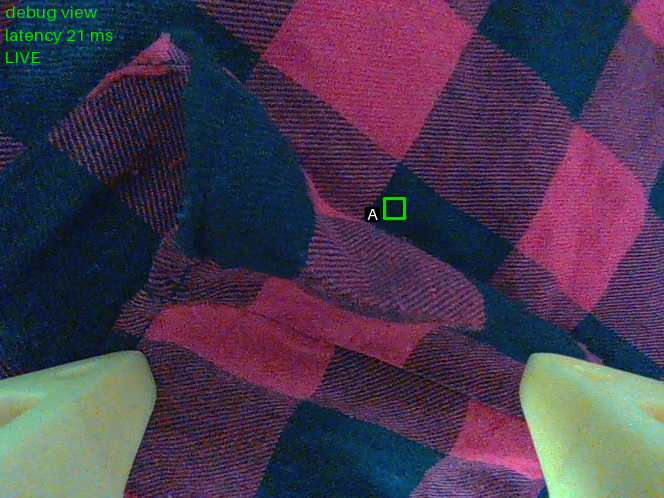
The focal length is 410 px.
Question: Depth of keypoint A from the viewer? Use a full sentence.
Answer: Keypoint A lies at roughly 0.102 metres from the camera.

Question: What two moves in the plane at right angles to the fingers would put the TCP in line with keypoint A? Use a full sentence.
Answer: Relative to where the gripper currently aims, keypoint A lies 0.015 metres to the right and 0.031 metres up.

